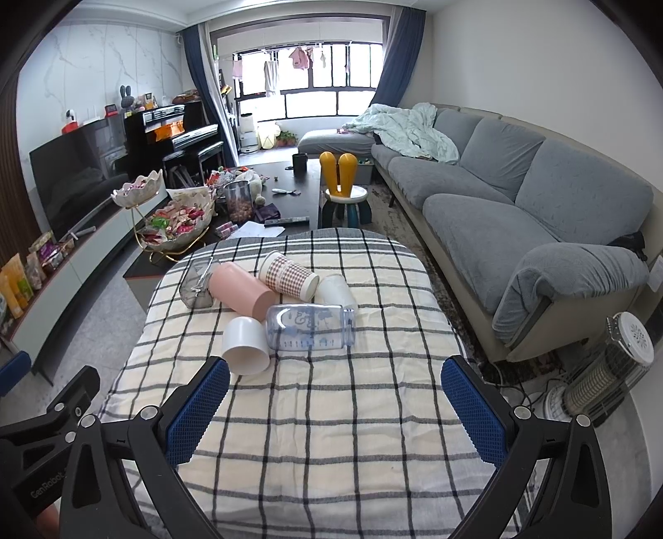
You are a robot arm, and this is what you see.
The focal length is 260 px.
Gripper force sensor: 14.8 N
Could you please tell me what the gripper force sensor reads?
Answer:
14.8 N
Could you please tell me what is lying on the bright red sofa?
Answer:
The sofa is actually grey, and a pale, crumpled blanket is lying on it.
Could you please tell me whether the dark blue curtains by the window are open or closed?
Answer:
The dark blue curtains are open.
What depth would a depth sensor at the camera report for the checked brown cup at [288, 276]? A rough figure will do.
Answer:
The distance between the lens and the checked brown cup at [288, 276] is 43 cm.
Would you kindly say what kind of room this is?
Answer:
A living room
